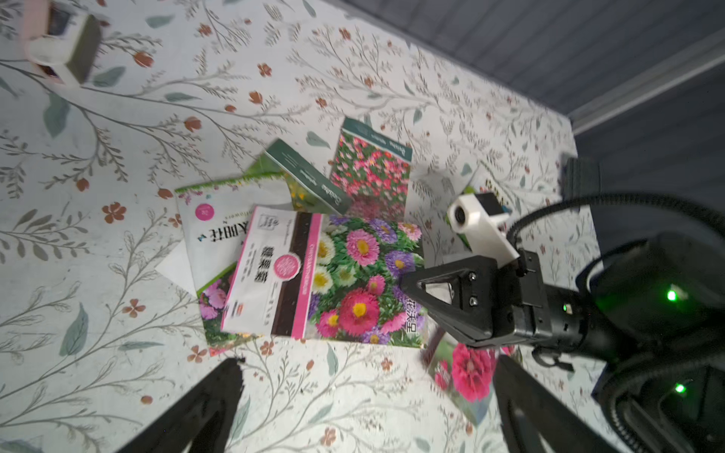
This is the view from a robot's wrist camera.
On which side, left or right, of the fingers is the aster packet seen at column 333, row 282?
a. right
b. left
b.

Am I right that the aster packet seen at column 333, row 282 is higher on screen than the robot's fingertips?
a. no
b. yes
b.

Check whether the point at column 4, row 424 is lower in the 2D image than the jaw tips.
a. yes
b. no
a.

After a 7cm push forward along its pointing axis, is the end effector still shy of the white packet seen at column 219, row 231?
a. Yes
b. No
a.

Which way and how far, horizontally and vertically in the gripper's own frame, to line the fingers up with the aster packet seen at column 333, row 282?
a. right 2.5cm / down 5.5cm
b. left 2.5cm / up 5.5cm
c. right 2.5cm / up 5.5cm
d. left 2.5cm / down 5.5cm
d.

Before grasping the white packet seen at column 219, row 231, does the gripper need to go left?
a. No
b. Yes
b.

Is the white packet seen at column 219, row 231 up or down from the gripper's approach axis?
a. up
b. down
b.

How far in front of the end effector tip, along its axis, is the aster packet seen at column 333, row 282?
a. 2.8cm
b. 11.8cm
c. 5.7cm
b.

